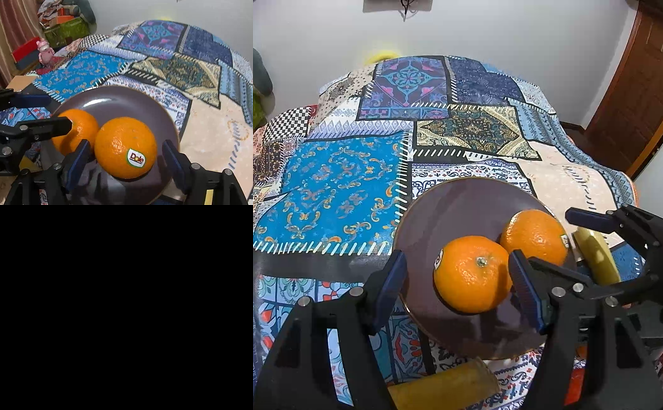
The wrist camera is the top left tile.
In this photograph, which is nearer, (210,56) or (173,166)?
(173,166)

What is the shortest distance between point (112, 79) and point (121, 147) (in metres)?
0.173

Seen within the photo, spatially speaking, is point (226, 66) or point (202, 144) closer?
point (202, 144)

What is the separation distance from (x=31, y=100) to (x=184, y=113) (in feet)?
0.767

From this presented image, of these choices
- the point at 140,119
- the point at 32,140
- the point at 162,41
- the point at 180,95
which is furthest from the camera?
the point at 162,41

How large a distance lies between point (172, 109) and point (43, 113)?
242 millimetres

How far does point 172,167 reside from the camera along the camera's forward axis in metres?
0.080

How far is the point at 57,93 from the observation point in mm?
235

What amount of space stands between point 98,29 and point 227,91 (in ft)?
5.358

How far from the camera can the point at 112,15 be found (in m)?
1.191

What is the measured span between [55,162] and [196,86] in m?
0.328

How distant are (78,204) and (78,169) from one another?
7.5cm

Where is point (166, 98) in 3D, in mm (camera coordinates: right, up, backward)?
(73, 7, -215)

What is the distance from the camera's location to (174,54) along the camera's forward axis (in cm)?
36.3

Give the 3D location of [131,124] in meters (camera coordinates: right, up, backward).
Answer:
(0.005, -0.022, -0.119)

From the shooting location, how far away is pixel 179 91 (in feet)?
0.805

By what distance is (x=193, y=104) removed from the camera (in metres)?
0.210

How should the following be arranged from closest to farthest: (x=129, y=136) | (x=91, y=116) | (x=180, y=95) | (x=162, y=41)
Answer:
(x=129, y=136), (x=91, y=116), (x=180, y=95), (x=162, y=41)

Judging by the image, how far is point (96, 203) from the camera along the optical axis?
0.101 metres

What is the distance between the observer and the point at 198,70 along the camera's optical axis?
311mm

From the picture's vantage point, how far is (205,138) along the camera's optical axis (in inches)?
6.08

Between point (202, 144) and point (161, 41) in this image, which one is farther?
point (161, 41)

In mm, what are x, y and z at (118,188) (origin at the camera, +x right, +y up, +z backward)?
(-9, -102, -120)
